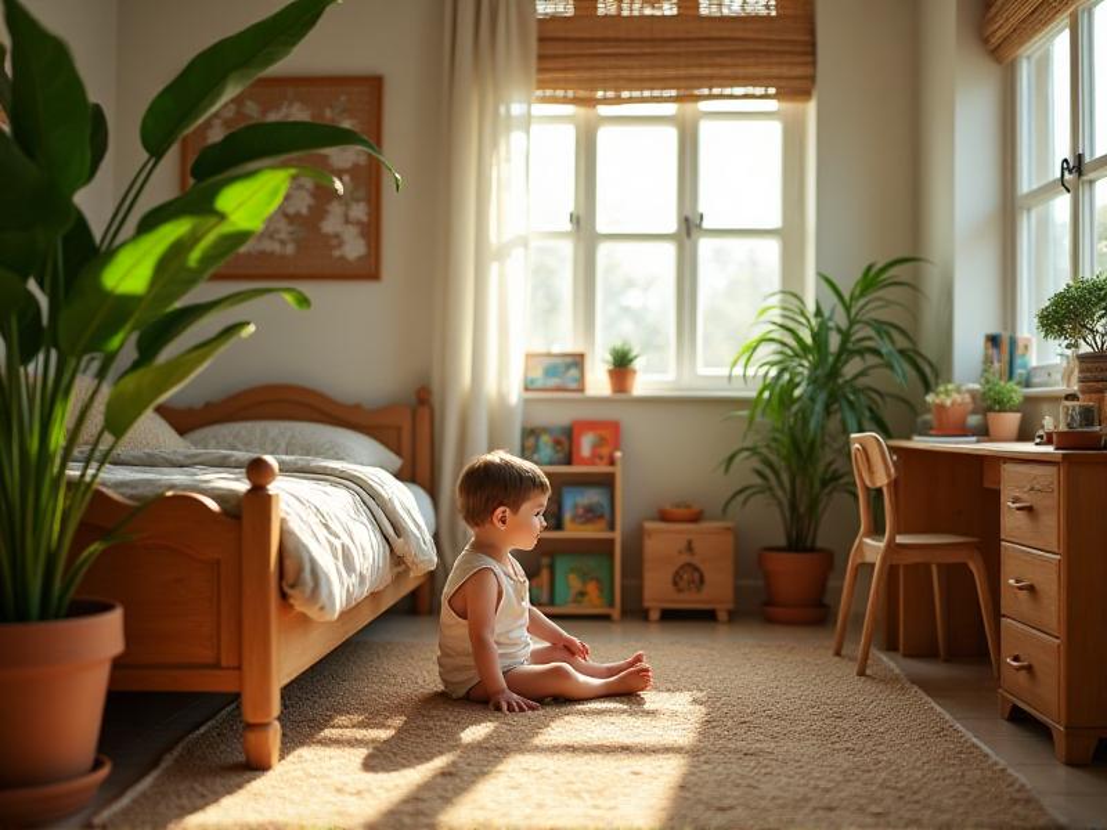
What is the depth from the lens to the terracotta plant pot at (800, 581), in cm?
446.5
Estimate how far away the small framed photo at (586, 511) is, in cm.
466.8
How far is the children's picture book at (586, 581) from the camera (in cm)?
460.9
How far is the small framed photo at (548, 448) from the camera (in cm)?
478.5
